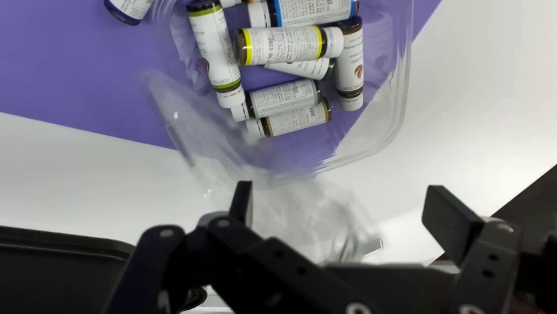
Of the surface at 274,265 and the surface at 111,47, the camera is farther from the surface at 111,47.
Of the surface at 334,107 and the surface at 63,56, the camera is farther from the surface at 334,107.
Of the surface at 54,103 and the surface at 8,281, the camera is farther from the surface at 8,281.
